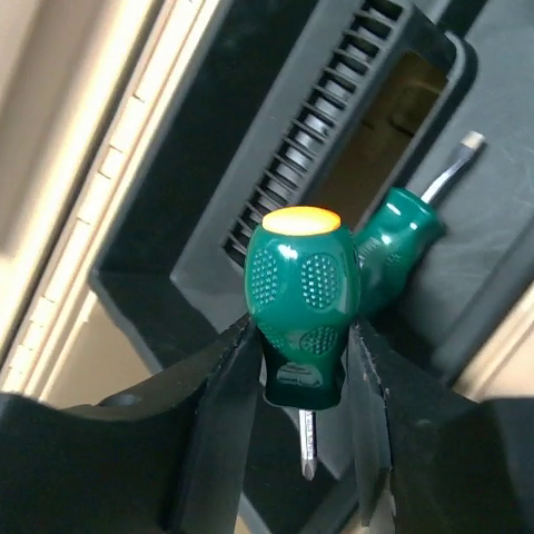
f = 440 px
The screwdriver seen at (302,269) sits 3.7 cm from the gripper's fingertips.
